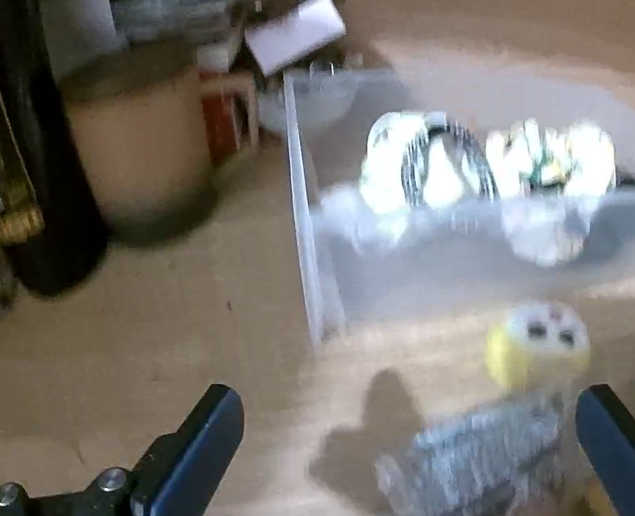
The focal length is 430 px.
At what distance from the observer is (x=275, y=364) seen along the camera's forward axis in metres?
0.195

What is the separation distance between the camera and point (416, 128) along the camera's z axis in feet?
0.667

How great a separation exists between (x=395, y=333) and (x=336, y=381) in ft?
0.128

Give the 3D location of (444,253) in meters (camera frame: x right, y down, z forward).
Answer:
(0.053, -0.002, 0.175)

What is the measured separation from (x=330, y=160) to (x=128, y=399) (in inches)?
8.27

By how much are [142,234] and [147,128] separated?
0.229 feet

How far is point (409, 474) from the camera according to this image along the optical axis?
0.126 meters

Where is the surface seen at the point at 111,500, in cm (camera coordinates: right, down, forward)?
(-4.1, 4.4, 6.5)

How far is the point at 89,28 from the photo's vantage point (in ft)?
0.710

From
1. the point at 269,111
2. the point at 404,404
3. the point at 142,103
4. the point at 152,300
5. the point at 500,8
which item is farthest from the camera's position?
the point at 500,8

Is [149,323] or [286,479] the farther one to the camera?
[149,323]

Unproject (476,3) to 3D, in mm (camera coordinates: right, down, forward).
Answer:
(138, -246, 339)

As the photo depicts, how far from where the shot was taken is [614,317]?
0.642 ft

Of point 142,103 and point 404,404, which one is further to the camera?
point 142,103

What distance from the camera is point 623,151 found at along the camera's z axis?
0.259 meters

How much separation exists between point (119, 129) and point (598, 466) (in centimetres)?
24.4

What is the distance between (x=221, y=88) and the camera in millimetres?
236

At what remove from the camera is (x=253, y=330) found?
210 mm

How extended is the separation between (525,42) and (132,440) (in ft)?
1.516

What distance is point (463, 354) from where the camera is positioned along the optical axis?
0.191 metres

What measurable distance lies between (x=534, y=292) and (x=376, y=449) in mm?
121

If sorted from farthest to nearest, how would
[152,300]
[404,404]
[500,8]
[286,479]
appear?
1. [500,8]
2. [152,300]
3. [404,404]
4. [286,479]

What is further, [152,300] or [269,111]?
[269,111]
